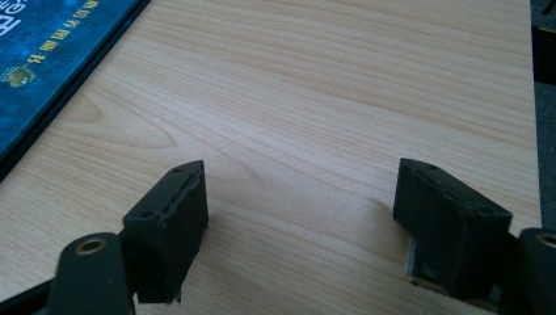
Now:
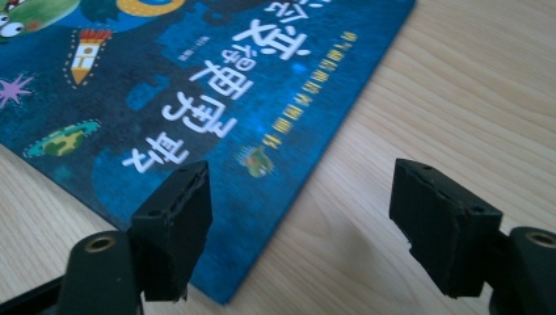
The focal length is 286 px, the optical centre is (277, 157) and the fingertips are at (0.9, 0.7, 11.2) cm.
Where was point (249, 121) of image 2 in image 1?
[15, 48]
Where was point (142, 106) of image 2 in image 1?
out of view
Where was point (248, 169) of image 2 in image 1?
[9, 83]
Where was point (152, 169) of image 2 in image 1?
out of view
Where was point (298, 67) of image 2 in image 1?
[70, 2]
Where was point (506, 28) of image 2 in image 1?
out of view
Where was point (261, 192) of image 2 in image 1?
[21, 96]
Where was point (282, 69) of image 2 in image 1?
[53, 6]
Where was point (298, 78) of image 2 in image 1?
[69, 9]
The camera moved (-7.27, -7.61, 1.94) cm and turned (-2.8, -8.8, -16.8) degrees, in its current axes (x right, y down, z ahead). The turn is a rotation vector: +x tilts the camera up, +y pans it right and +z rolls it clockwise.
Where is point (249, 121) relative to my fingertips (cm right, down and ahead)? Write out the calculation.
In image 1: (15, 48)
Lens distortion: small
Without the rotation = (15, 48) rotated by (2.8, 8.8, 16.8) degrees = (120, -15)
Disparity in y = -15 - 121 = -136 px
Pixels from centre = -15 - 157 = -172 px
Depth = (focal length * move down - pixels from centre * move ahead) / disparity = (286 * (-7.61) - (-172) * 1.94) / (-136) = (-2176.46 - (-333.68)) / (-136) = -1842.78 / (-136) = 13.5 cm
Right of the camera = (x - centre x) * depth / focal length = (249 - 277) * 13.5 / 286 = -1.3 cm
Down from the camera = (y - centre y) * depth / focal length = (121 - 157) * 13.5 / 286 = -1.7 cm
Offset = (right, down, depth) - fingertips = (-1.3, -1.7, 13.5) - (0.9, 0.7, 11.2) = (-2.2, -2.4, 2.3) cm
Between the fingers? no
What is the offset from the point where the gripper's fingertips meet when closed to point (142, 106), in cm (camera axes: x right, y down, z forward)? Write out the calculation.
In image 1: out of view, so can't triangulate
Estimated depth: about 13.9 cm
Right of the camera = (x - centre x) * depth / focal length = (142 - 277) * 13.9 / 286 = -6.6 cm
Down from the camera = (y - centre y) * depth / focal length = (106 - 157) * 13.9 / 286 = -2.5 cm
Offset = (right, down, depth) - fingertips = (-6.6, -2.5, 13.9) - (0.9, 0.7, 11.2) = (-7.5, -3.2, 2.7) cm
Between the fingers? no
